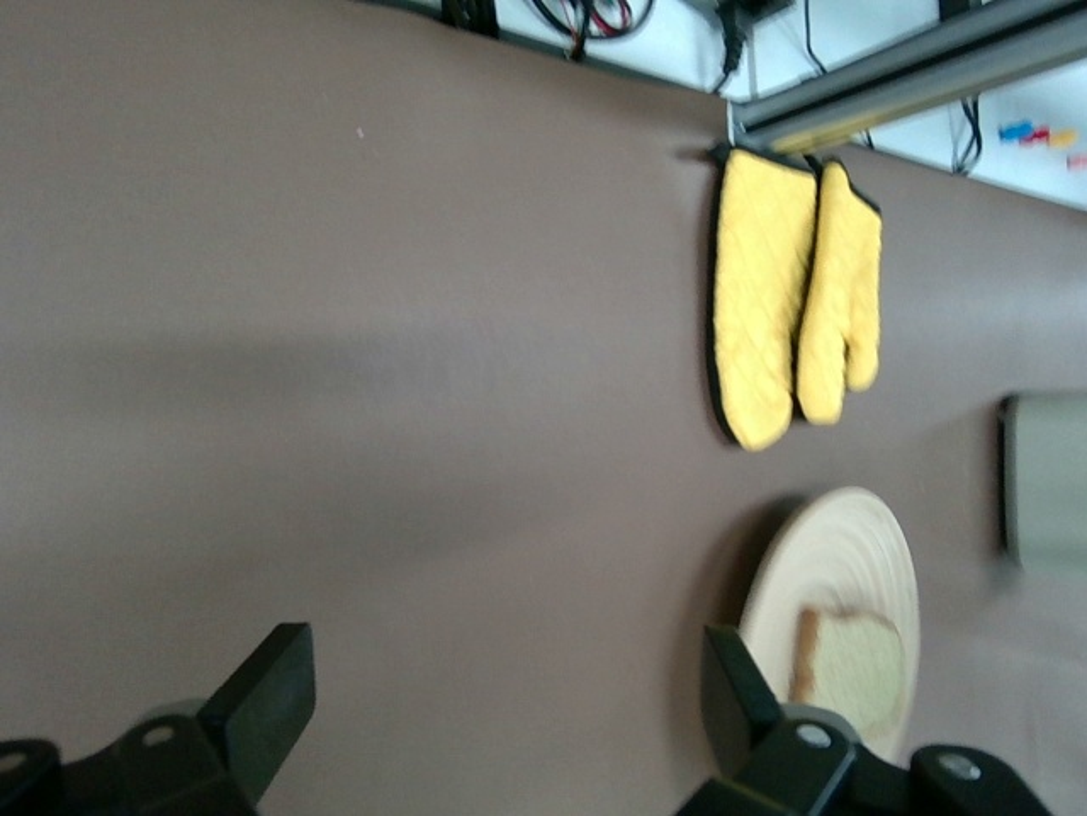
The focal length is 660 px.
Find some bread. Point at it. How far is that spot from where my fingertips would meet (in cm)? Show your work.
Where the fingertips would meet: at (507, 664), depth ≈ 16.4 cm
Bread: at (851, 658), depth ≈ 58.8 cm
Ahead = object depth - fingertip depth = 58.8 - 16.4 = 42.4 cm
Right of the fingertips ≈ 28.3 cm
Down from the fingertips ≈ 15.6 cm
Distance = sqrt(ahead^2 + right^2 + down^2) = sqrt(42.4^2 + 28.3^2 + 15.6^2) = 53.3 cm
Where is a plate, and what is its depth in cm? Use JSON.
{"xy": [839, 556], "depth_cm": 59.6}
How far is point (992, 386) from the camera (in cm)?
89.4
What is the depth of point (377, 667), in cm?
34.3
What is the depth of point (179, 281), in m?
0.28
